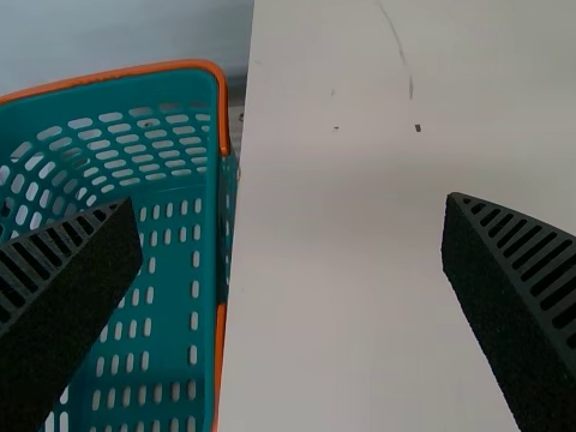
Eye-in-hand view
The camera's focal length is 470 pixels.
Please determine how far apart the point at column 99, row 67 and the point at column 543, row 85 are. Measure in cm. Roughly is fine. 58 centimeters.
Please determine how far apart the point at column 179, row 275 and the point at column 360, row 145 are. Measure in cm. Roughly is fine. 32 centimeters.
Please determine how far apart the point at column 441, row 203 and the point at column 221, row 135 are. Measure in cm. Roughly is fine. 19 centimeters.
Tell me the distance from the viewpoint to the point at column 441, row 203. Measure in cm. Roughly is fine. 30 centimeters.
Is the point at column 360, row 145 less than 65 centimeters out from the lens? Yes.
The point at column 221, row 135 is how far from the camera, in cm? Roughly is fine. 39 centimeters.
